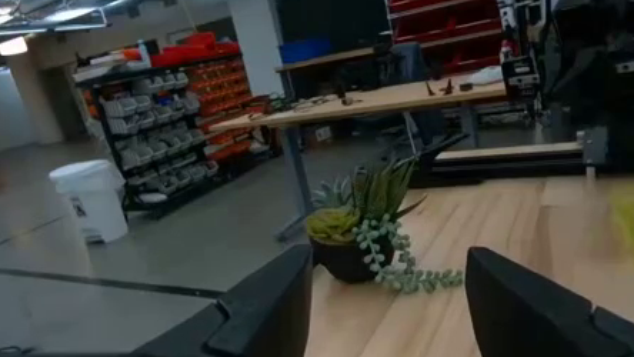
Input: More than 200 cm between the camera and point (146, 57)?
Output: yes
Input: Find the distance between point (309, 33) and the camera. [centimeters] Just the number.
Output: 491.0
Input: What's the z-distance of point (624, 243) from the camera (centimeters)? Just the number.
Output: 45.8
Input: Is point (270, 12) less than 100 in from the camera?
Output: no
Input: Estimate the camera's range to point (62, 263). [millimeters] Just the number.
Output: 3716
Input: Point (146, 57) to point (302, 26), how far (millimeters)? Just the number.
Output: 1573
